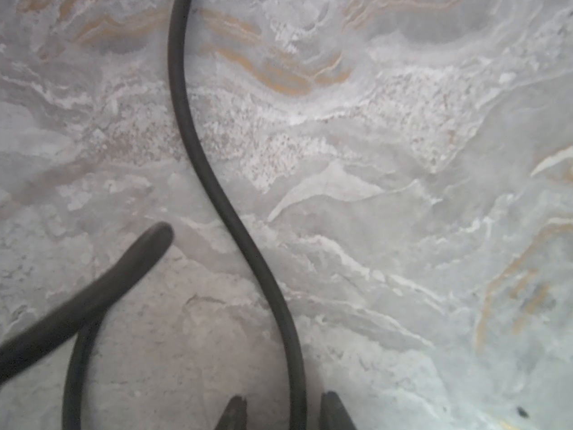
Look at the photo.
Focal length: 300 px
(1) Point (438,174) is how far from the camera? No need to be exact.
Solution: Point (438,174) sits about 10cm away.
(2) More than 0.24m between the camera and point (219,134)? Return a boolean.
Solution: False
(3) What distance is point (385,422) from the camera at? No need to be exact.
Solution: Approximately 9cm.
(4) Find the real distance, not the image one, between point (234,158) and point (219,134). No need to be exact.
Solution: That's roughly 1cm.
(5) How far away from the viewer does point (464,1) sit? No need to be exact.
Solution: 11cm, roughly.
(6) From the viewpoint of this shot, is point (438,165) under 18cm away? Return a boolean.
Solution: True
